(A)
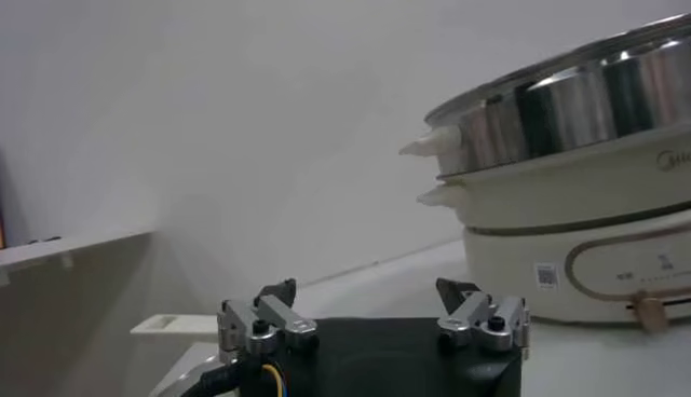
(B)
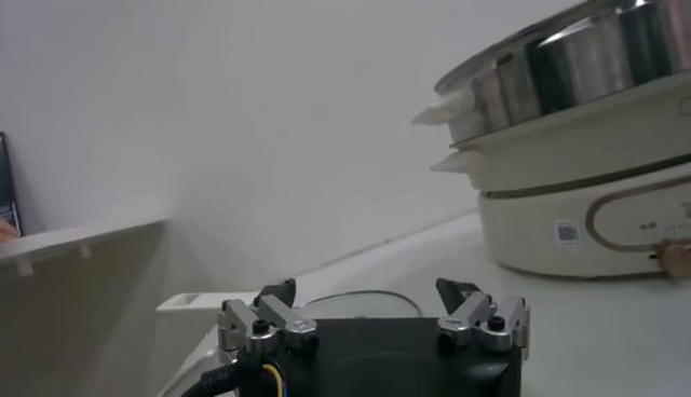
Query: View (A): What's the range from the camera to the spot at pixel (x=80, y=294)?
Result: 27.8 inches.
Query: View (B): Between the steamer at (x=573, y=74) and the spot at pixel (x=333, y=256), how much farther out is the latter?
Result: 18.3 inches.
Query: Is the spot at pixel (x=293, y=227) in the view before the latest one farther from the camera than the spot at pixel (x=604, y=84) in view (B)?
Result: Yep.
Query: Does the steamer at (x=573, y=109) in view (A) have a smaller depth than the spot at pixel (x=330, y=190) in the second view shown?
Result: Yep.
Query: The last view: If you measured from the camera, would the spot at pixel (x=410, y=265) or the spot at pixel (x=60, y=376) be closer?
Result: The spot at pixel (x=410, y=265).
